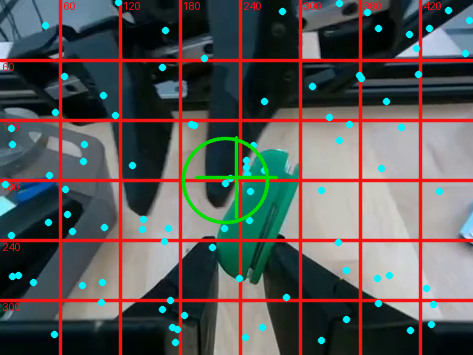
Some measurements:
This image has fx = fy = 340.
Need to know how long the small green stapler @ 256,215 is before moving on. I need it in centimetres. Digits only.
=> 3.8
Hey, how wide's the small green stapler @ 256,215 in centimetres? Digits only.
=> 1.5
